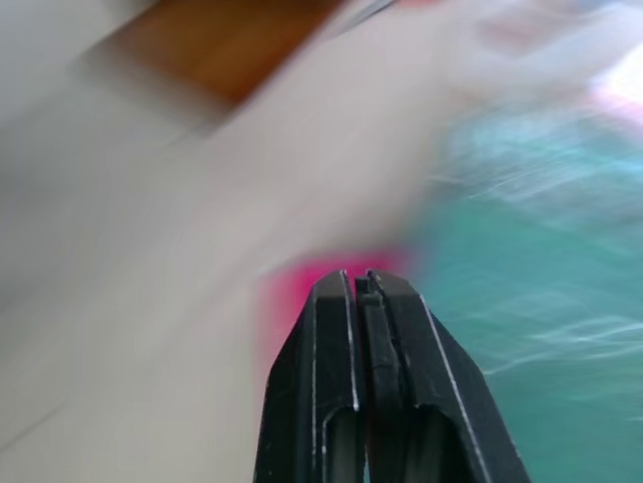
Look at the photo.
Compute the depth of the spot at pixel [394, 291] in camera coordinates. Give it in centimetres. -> 7.5 centimetres.
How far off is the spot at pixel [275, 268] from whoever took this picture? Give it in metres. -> 0.207 metres or so.
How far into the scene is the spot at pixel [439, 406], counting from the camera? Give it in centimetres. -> 5.6 centimetres.
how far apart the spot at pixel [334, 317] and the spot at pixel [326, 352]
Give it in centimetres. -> Around 0.8 centimetres.
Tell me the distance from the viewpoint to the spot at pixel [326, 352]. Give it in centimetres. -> That's 6.3 centimetres.
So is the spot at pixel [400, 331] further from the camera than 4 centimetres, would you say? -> yep
